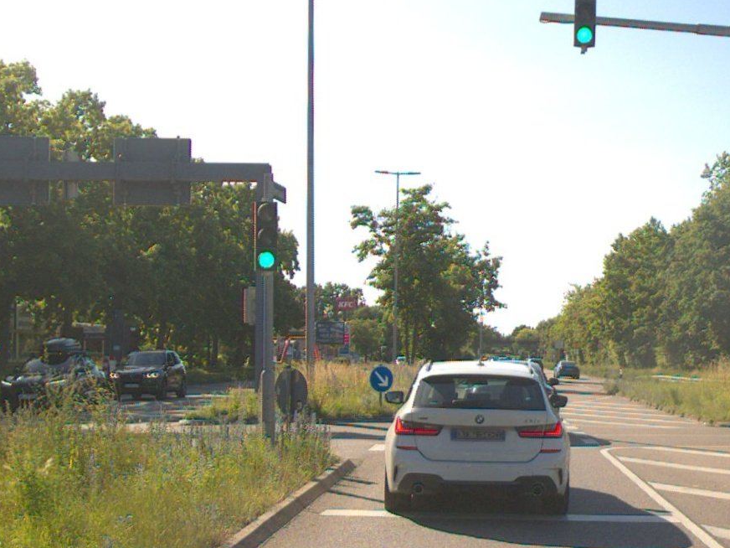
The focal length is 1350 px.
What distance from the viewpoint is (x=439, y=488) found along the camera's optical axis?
1204cm

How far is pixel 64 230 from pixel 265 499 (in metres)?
55.7

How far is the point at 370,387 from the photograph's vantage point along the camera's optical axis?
37.7 m

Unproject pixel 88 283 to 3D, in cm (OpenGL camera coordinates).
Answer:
(-1320, -48, -6706)

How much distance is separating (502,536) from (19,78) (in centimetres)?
5881

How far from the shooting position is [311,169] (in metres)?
37.2

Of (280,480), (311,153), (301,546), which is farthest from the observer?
(311,153)

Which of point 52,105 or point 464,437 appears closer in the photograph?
point 464,437

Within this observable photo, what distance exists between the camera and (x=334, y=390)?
112 feet

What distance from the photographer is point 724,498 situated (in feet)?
47.8

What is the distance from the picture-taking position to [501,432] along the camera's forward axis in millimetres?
12124

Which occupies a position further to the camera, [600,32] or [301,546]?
[600,32]

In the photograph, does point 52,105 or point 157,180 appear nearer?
point 157,180

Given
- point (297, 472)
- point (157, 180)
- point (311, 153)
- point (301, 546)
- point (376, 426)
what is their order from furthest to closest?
point (311, 153)
point (157, 180)
point (376, 426)
point (297, 472)
point (301, 546)

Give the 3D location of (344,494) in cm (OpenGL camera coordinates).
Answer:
(-22, -230, -1480)

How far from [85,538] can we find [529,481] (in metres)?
4.49

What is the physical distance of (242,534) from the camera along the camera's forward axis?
10833 millimetres

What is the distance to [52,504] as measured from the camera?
9.50m

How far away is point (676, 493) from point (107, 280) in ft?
216

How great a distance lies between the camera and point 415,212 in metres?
76.1

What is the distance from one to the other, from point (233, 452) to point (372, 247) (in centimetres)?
6118

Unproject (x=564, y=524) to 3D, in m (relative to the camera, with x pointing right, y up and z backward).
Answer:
(1.83, -2.20, -12.23)

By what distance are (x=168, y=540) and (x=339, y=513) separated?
3898mm
